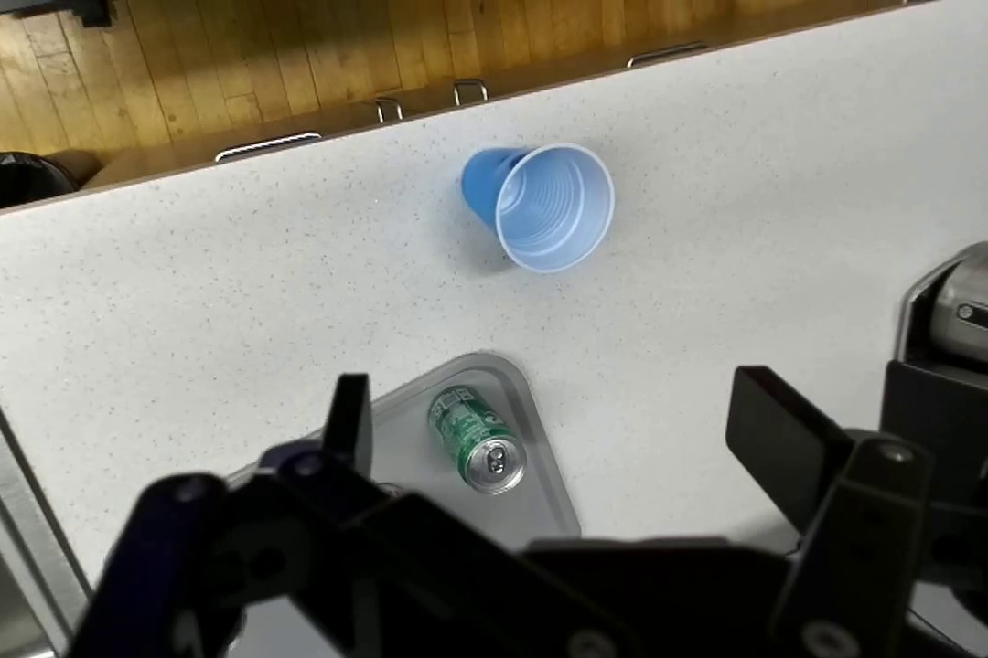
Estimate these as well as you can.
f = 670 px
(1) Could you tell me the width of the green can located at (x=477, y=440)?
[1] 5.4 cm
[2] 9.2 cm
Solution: [1] 5.4 cm
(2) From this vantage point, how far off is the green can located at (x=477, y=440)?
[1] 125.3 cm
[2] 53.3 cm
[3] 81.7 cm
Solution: [2] 53.3 cm
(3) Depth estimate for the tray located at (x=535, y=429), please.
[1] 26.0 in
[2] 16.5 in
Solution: [1] 26.0 in
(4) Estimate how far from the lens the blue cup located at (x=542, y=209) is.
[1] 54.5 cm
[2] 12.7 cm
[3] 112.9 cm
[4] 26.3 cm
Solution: [1] 54.5 cm
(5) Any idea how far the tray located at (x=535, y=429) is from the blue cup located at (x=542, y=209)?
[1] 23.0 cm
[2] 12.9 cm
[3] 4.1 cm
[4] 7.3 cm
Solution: [1] 23.0 cm
